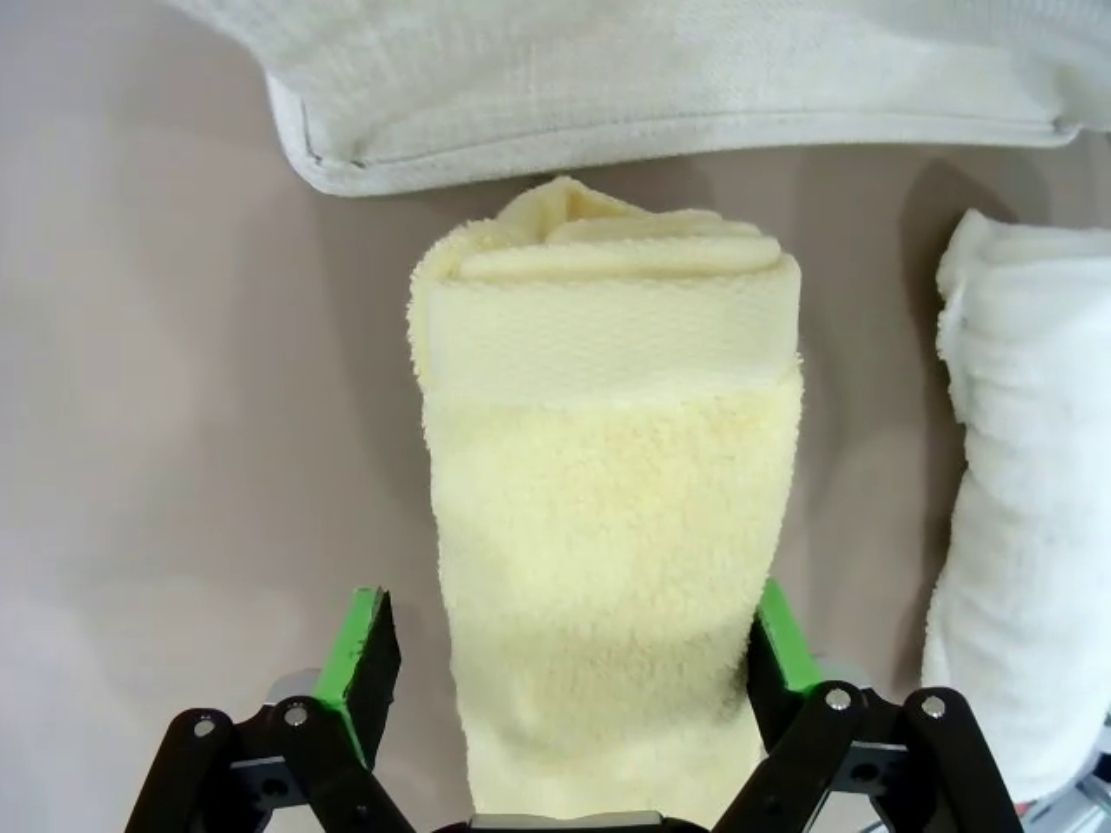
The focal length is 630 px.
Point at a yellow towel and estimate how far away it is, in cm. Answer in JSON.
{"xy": [608, 346], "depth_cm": 8.9}
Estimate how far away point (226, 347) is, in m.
0.148
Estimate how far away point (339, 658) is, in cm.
10.9
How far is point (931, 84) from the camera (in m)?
0.152
